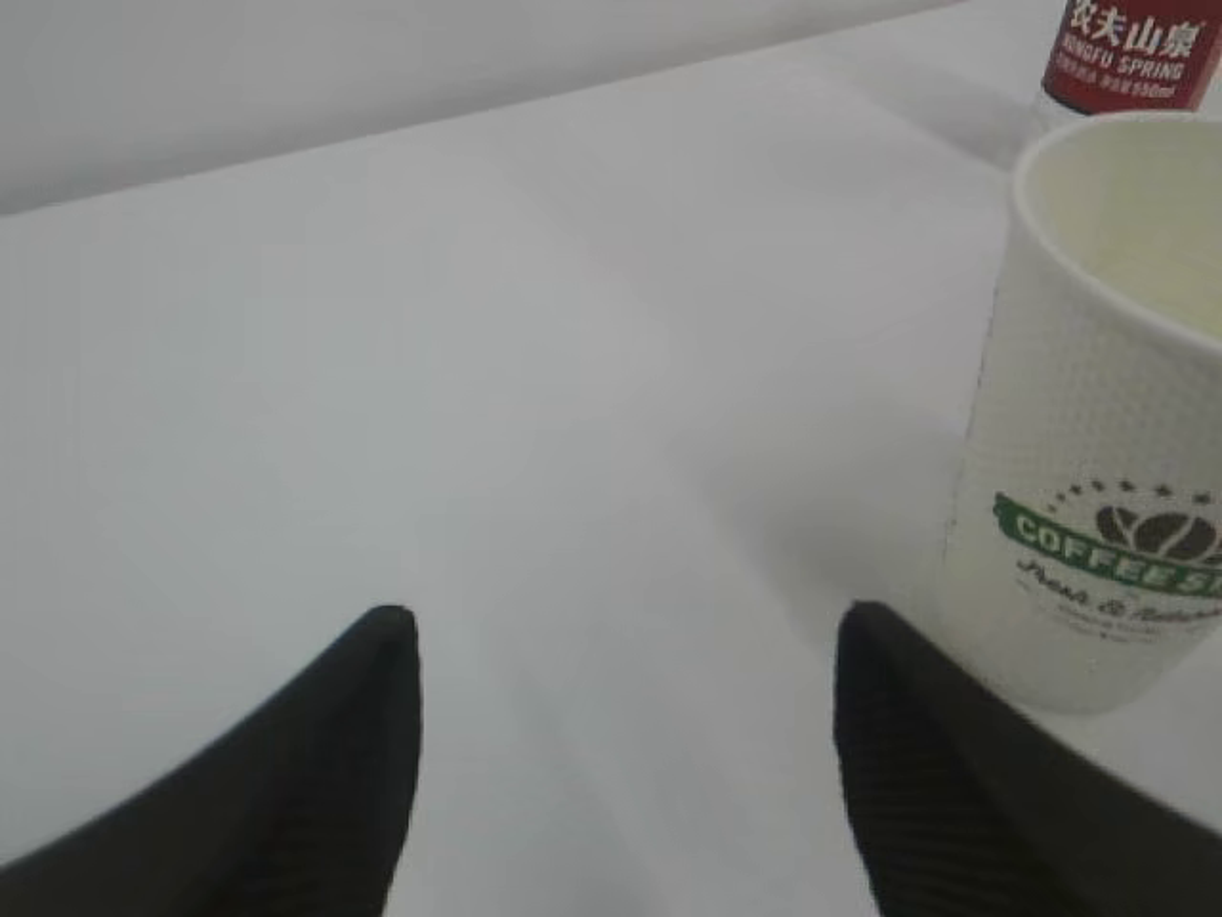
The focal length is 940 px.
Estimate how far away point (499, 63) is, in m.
0.48
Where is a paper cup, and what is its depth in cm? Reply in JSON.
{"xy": [1083, 539], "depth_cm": 18.4}
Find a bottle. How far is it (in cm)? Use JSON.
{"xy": [1127, 56], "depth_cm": 38.0}
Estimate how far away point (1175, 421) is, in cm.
15.5
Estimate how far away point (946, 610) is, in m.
0.24
